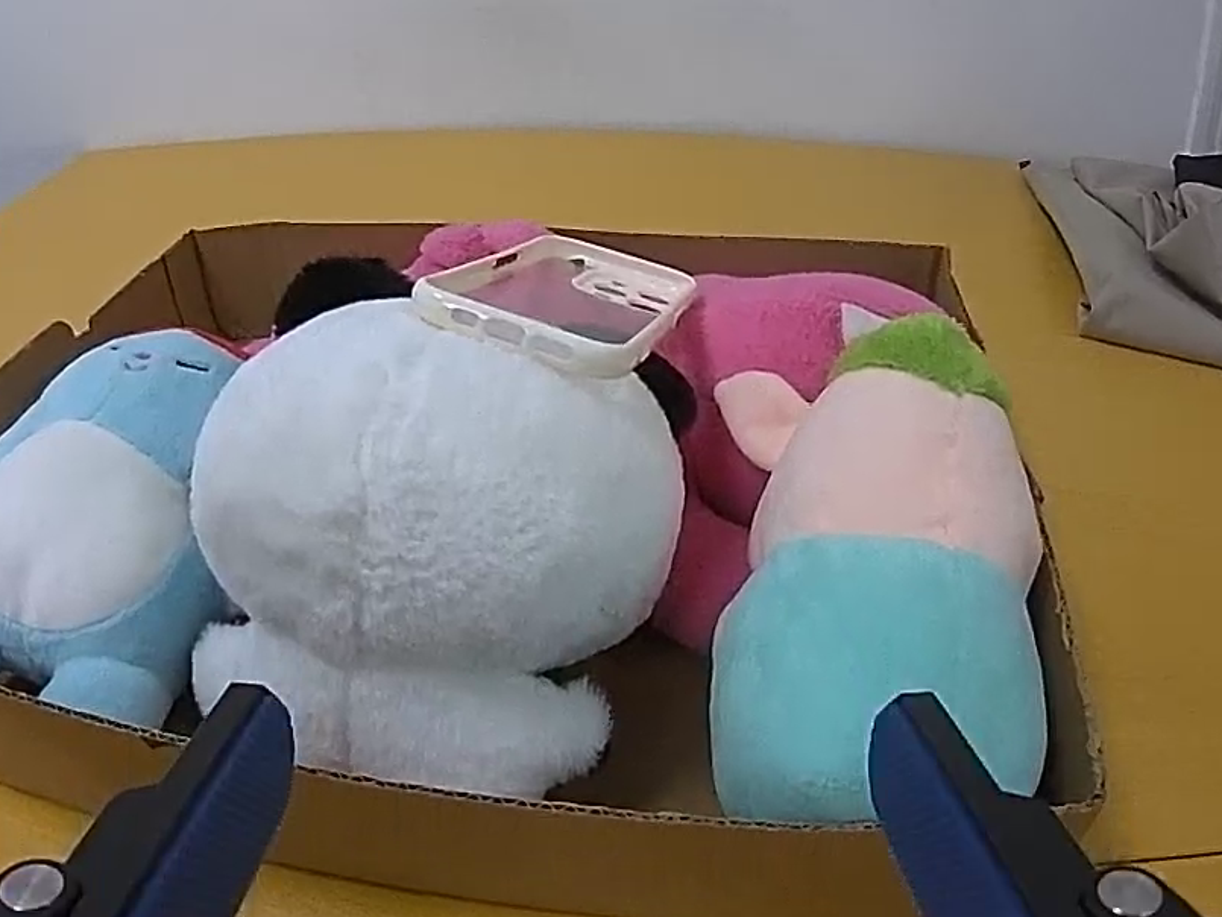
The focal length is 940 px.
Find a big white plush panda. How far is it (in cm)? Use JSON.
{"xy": [433, 519], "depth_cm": 25.8}
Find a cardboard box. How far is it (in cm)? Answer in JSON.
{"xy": [635, 841], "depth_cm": 23.5}
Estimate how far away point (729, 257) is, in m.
0.509
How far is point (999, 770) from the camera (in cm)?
21.9
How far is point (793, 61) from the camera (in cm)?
89.6
